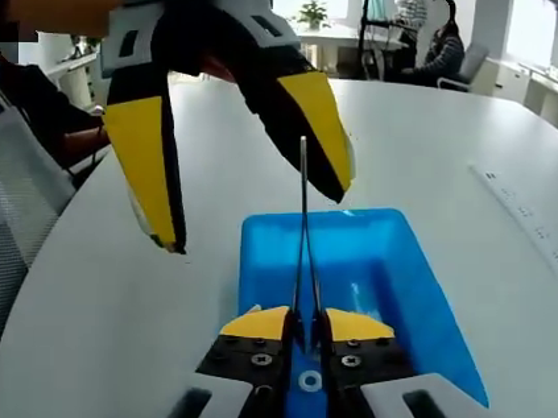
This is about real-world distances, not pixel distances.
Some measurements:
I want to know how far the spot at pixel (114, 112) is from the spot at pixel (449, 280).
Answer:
258 millimetres.
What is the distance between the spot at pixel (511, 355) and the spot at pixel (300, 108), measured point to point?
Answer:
235 millimetres.
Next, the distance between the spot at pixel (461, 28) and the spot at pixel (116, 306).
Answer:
4496 millimetres.
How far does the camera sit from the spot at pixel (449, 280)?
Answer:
206 millimetres.
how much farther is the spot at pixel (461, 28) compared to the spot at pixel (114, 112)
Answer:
2619 millimetres.
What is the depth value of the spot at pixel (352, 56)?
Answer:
2409 millimetres.
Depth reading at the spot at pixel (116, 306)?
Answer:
195 millimetres.
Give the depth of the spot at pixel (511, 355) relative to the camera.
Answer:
139 millimetres.
